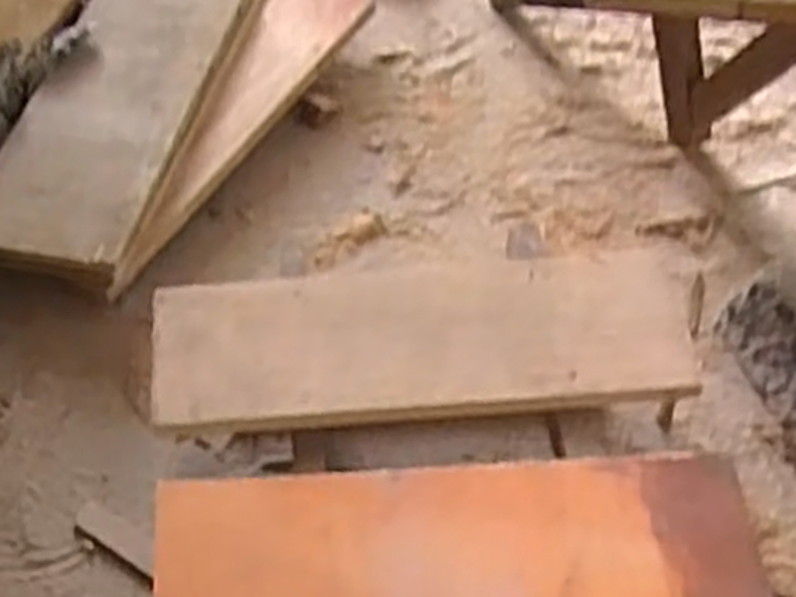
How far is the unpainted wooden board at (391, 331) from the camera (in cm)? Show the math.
Opposite edges: (152, 362), (695, 320)
True size ≈ 37.3 cm
Size in the image = √((695 - 152)² + (362 - 320)²) = 545 px
Focal length ≈ 1100 px
Distance = focal length × true size / size in the image = 1100 × 37.3 / 545 = 75.3 cm
